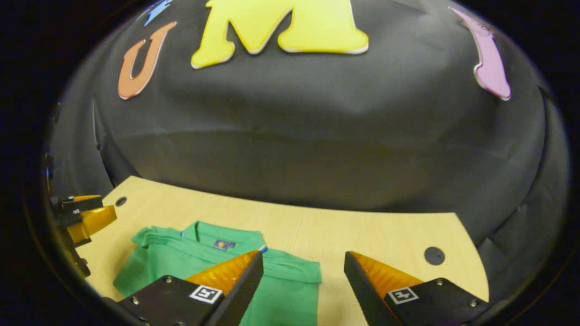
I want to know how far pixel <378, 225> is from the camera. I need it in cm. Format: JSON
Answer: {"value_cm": 31.2}
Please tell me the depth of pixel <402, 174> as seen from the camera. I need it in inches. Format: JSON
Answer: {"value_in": 11.9}
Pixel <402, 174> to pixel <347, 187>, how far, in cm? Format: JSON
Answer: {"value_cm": 12.2}
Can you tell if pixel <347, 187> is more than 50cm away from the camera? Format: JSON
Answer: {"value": false}
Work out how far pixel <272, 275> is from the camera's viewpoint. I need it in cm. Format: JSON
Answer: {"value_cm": 22.0}
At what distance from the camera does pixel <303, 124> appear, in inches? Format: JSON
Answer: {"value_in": 12.0}
